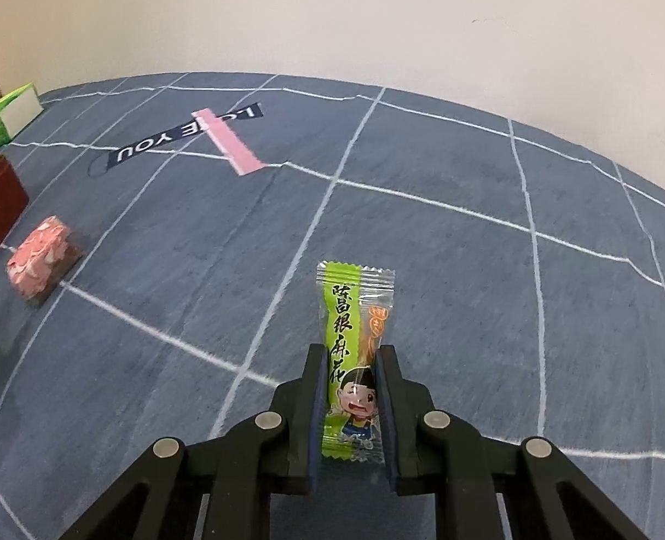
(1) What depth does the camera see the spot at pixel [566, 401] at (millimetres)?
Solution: about 114 millimetres
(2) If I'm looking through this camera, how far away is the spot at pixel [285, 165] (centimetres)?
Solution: about 20.9 centimetres
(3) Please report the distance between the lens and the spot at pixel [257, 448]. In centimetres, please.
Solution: about 6.8 centimetres
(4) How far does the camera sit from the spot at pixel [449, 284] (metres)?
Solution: about 0.154 metres
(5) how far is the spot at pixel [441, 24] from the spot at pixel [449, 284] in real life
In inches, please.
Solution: about 9.7 inches
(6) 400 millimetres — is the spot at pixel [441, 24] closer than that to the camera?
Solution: yes
